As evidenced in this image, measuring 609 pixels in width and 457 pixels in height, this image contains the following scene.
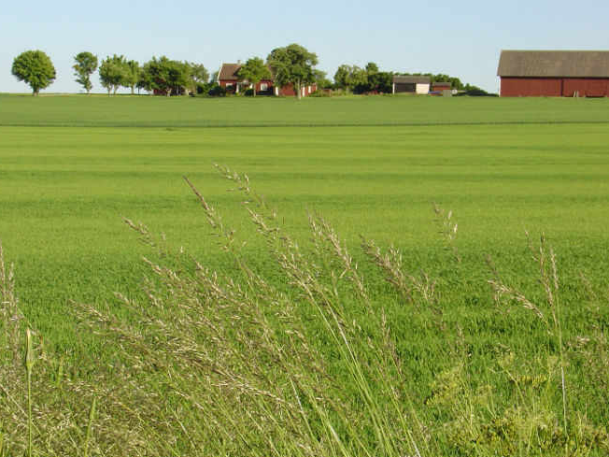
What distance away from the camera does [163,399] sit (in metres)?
3.03

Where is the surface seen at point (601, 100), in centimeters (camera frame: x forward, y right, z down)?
(7651, 3181, -1369)

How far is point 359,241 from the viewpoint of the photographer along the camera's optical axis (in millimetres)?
9424

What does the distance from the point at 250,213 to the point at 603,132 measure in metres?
34.1

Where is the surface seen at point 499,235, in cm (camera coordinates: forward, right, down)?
(981, 268, 10)

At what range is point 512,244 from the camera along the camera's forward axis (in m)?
9.21

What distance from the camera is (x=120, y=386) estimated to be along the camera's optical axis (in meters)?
2.50

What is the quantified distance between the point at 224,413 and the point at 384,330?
2.07 feet

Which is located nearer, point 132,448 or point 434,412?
point 132,448

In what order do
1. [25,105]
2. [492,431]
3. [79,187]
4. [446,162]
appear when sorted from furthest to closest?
1. [25,105]
2. [446,162]
3. [79,187]
4. [492,431]

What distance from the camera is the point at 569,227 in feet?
34.7

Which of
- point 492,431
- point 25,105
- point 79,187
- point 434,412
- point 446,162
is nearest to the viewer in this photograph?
point 492,431

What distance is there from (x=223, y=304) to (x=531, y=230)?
28.4 ft

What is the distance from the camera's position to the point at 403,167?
763 inches

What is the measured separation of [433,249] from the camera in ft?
29.2

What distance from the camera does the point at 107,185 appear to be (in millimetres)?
15651

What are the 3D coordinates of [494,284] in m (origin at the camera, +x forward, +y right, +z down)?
(2.51, 0.67, 0.20)

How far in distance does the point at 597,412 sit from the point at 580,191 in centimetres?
1183

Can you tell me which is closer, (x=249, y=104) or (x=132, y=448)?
(x=132, y=448)

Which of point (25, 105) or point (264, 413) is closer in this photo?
point (264, 413)

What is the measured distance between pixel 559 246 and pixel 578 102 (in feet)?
229

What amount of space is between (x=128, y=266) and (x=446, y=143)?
69.8 ft

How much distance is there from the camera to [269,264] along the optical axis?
26.3 feet
